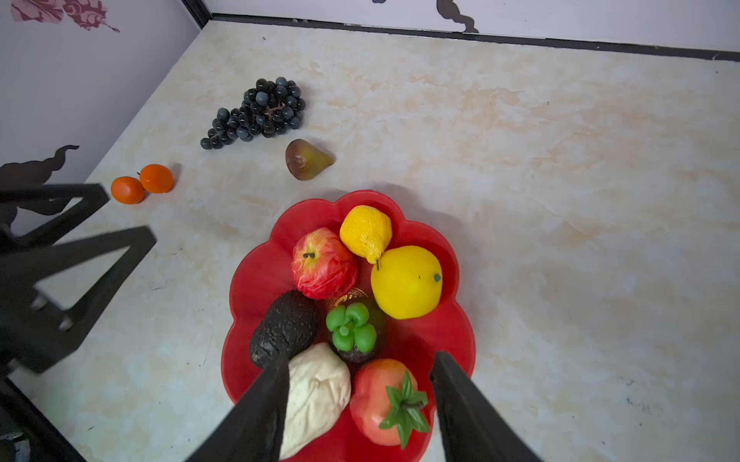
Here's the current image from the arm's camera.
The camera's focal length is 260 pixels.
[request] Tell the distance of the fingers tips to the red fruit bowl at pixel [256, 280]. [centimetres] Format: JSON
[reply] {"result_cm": 24.4}
